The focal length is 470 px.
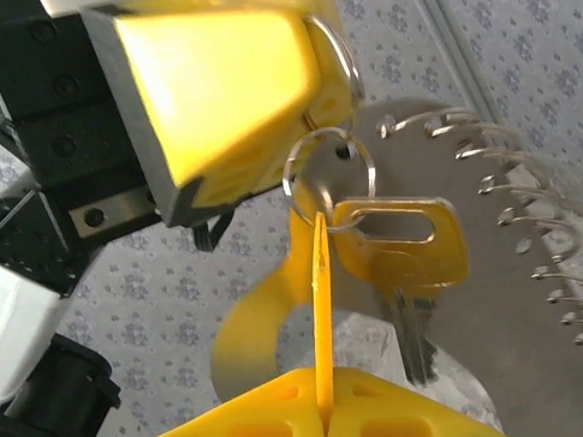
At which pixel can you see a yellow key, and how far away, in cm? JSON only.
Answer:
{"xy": [321, 288], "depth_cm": 7.9}

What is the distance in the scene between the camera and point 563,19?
2.047 ft

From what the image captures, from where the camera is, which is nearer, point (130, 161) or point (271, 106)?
point (271, 106)

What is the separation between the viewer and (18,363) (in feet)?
1.12

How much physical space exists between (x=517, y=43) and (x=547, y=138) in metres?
0.20

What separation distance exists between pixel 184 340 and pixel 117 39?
80.2cm

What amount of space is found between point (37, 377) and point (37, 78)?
36.0cm

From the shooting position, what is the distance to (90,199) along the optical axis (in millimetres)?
149

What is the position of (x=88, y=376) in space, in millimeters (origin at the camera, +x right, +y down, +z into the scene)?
(-184, 143, 436)

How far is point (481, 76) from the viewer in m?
0.86

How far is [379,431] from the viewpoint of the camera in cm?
7.1

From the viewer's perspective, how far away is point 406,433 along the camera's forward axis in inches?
2.80

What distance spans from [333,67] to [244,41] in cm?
1.7

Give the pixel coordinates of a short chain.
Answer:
(539,276)

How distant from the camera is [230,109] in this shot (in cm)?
8.9

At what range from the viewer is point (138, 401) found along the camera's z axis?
2.774 ft

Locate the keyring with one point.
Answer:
(331, 162)

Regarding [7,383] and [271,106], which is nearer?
[271,106]

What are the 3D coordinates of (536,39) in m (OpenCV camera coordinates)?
(0.375, -0.275, 0.690)

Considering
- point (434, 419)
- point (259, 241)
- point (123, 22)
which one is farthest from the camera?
point (259, 241)
